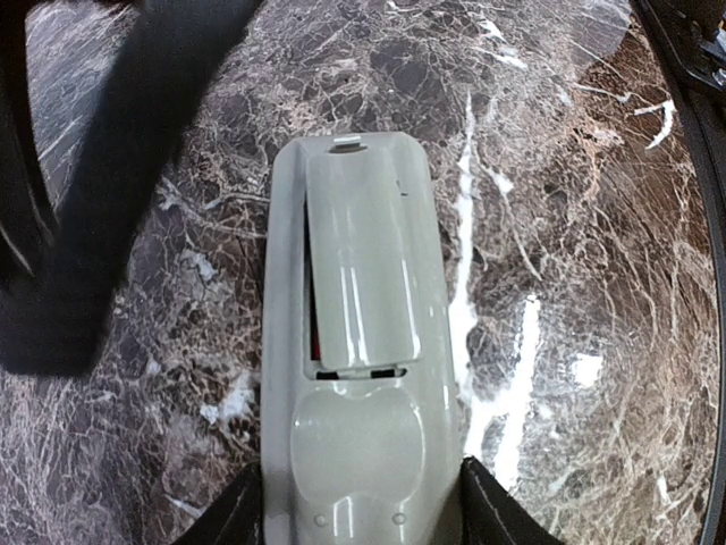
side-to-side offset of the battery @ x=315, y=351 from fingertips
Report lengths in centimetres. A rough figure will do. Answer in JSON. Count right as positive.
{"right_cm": -1}
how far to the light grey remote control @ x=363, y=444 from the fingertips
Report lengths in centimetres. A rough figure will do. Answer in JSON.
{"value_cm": 2}
